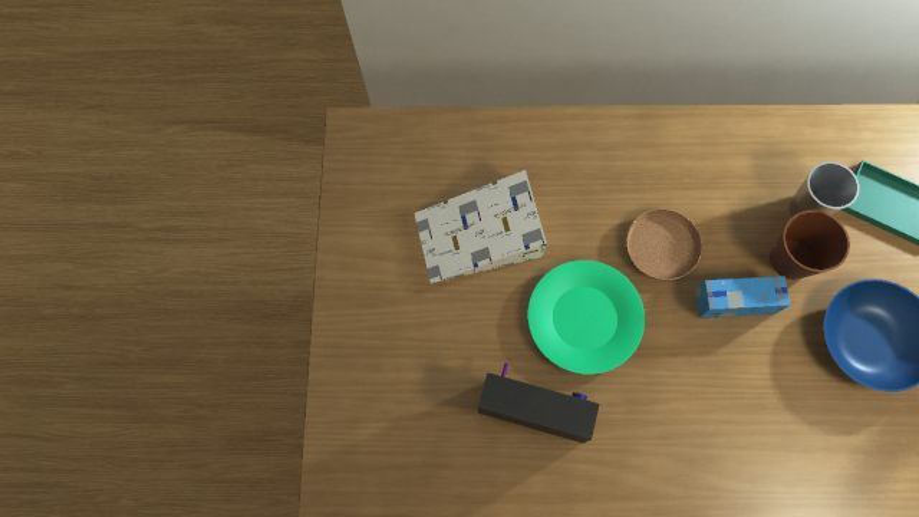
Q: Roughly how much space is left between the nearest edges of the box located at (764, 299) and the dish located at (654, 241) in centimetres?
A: ~2.3 cm
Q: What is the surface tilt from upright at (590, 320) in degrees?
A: ~90°
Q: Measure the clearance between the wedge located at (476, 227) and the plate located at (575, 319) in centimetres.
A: ~2.7 cm
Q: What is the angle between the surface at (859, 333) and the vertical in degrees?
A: ~90°
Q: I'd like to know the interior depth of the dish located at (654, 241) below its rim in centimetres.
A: ~1.6 cm
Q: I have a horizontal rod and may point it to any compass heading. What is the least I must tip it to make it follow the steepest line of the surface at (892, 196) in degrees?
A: ~0°
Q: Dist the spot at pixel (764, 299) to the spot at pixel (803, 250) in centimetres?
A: ~13.0 cm
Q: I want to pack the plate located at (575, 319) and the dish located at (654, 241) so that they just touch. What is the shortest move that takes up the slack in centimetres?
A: ~2.2 cm
